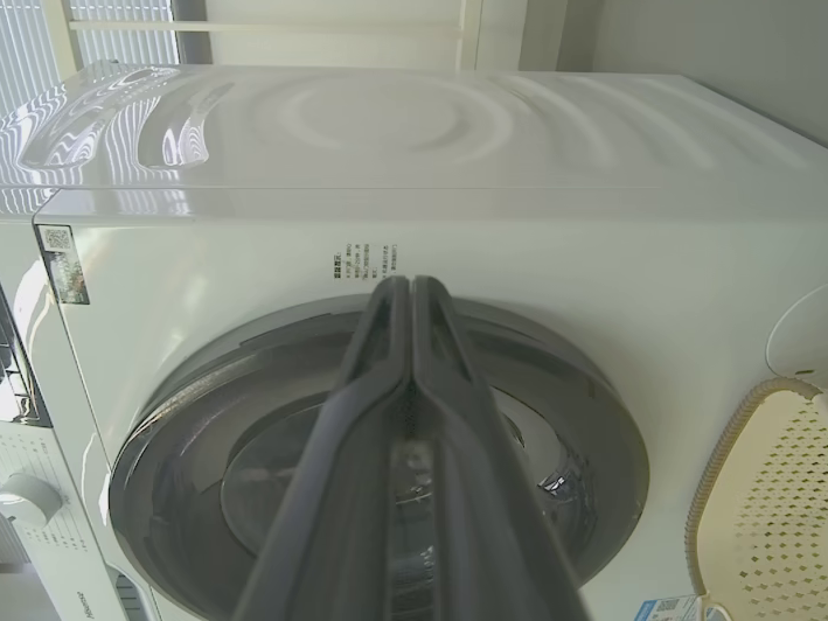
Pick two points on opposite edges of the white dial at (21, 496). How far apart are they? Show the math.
Physical size: about 5.2 cm
Endpoints: (4, 483), (49, 519)
Size in the image = sqrt((49 - 4)^2 + (519 - 483)^2) = 58 px
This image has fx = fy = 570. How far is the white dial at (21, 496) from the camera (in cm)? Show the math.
Depth = focal length * physical size / size in the image = 570 * 5.2 / 58 = 51.1 cm
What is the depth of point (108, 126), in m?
0.555
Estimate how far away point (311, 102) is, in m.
0.660
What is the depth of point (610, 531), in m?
0.533
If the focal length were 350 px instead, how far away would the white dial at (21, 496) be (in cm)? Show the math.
Depth = focal length * physical size / size in the image = 350 * 5.2 / 58 = 31.4 cm
